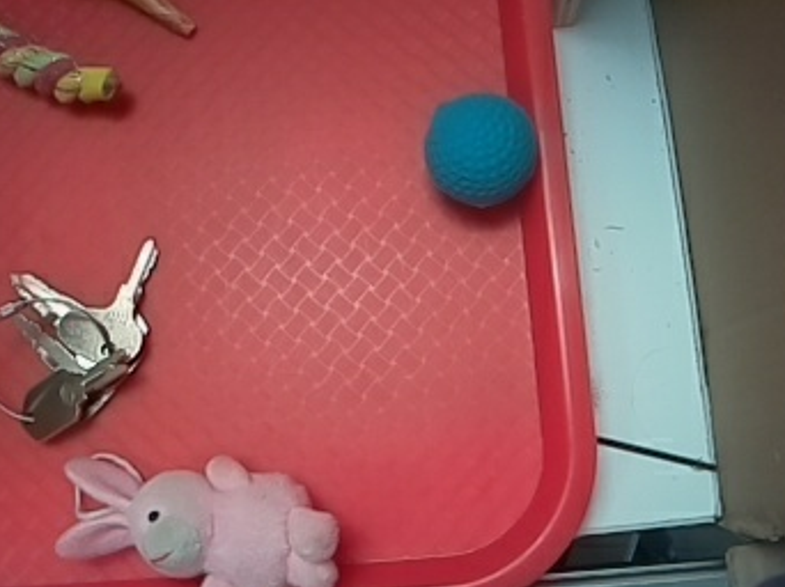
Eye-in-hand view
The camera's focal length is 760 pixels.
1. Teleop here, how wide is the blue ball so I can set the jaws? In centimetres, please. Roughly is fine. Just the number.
4
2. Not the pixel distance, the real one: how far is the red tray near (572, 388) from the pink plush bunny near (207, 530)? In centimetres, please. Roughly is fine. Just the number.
14
